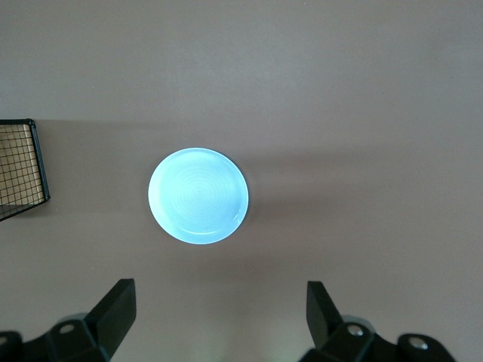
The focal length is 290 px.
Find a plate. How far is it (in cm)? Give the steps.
Position in the image: (198, 190)
Edges: (149, 196), (247, 196)
Apparent span = 247 - 149 = 98 px
Actual span ≈ 18.8 cm
Depth = focal length · actual span / apparent span = 290 · 18.8 / 98 = 55.6 cm
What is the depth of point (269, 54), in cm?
49.2
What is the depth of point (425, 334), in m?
0.606
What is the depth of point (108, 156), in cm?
54.7
